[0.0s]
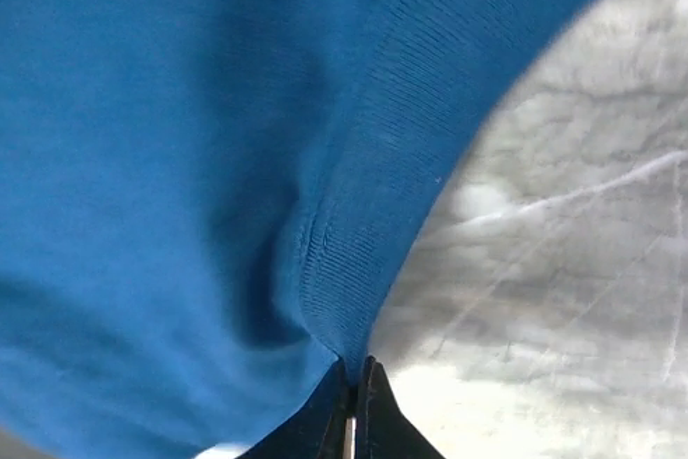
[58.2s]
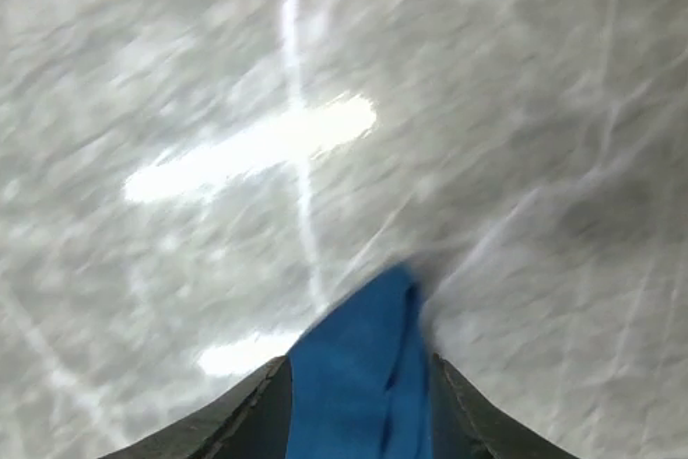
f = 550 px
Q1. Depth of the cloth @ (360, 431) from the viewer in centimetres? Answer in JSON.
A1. {"answer_cm": 21.2}

